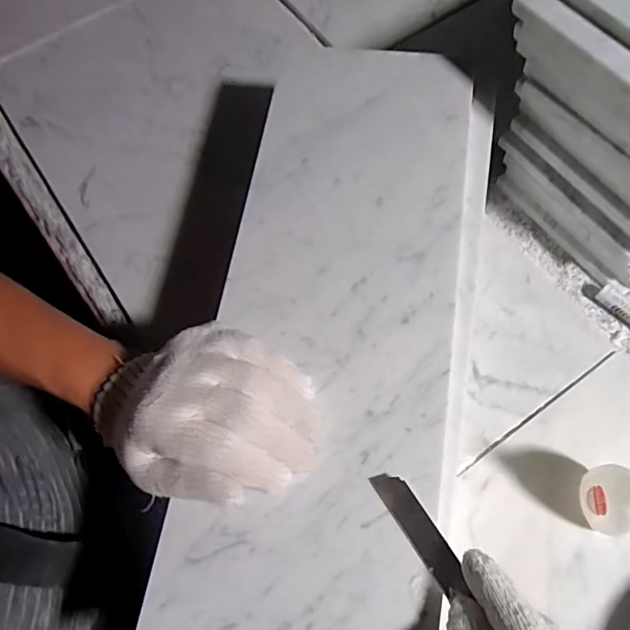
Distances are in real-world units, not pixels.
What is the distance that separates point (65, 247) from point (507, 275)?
40.3cm

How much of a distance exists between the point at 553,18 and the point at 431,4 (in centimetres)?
28.2

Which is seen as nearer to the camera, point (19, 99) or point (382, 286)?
point (382, 286)

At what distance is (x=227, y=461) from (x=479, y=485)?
0.644 ft

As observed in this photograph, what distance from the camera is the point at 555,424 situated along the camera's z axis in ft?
1.140

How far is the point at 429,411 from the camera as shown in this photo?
0.281m

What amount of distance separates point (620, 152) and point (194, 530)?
1.197ft

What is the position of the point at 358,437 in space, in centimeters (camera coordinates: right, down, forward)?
(2.6, 7.3, 28.1)

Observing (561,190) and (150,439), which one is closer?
(150,439)

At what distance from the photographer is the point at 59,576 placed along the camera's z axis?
1.113 feet

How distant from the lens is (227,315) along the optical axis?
1.054ft

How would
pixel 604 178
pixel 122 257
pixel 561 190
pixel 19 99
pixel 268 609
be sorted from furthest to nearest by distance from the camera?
pixel 19 99, pixel 122 257, pixel 561 190, pixel 604 178, pixel 268 609

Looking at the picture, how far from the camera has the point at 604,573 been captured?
303 millimetres

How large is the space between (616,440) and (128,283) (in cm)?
41.5

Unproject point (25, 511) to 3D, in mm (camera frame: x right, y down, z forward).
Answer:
(-199, 139, 352)

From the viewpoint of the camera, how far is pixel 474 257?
0.334 metres

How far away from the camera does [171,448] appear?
0.249 m

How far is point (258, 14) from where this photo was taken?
1.877 ft

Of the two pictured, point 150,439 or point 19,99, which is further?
point 19,99

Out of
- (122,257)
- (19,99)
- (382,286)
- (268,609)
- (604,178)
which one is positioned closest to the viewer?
(268,609)

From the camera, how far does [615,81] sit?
294 millimetres

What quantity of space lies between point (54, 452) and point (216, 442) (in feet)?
0.752

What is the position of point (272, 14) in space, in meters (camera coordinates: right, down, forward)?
(-0.042, -0.325, 0.573)
